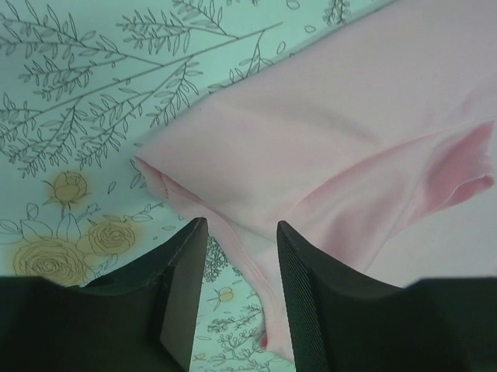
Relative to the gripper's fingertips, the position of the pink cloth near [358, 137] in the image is higher.
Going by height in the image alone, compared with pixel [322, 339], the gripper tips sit higher.
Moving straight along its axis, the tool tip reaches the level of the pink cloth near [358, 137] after 71 mm.
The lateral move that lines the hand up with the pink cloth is 77 mm to the right.
